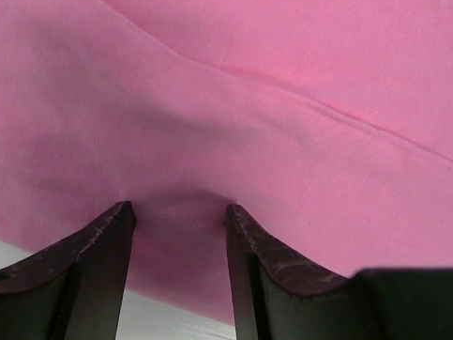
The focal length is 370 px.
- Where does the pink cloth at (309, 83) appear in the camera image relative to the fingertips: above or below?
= above
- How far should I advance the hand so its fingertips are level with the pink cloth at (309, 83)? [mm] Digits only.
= 33
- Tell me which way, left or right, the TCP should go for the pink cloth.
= right
